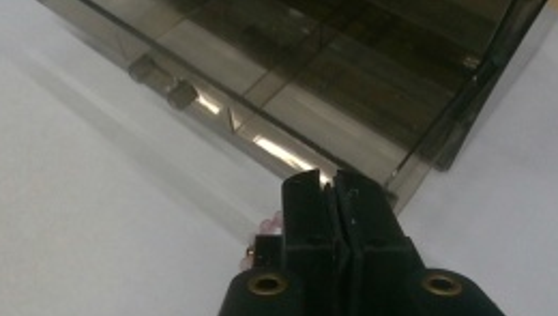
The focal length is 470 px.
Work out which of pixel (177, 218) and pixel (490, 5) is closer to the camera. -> pixel (490, 5)
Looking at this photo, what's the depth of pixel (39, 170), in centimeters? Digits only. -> 23.4
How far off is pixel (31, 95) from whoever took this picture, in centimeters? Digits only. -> 26.3
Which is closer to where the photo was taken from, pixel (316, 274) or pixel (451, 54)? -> pixel (316, 274)
